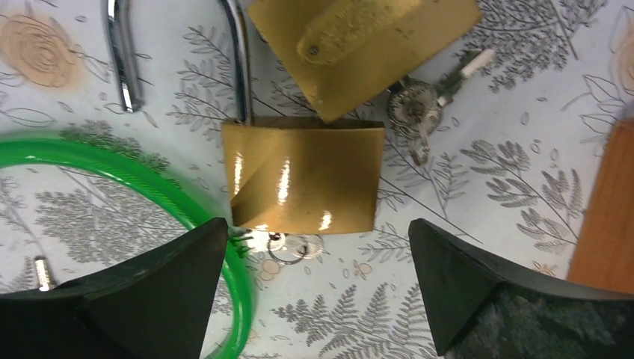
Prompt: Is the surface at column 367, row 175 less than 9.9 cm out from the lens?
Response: No

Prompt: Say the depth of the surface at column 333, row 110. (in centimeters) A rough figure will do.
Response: It's 12 cm away.

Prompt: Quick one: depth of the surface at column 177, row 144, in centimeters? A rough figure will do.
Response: I'd estimate 15 cm.

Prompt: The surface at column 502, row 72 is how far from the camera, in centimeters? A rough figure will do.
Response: About 13 cm.

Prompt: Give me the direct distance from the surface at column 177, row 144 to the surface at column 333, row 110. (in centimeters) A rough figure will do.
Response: Approximately 8 cm.

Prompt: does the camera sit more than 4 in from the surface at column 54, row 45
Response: Yes

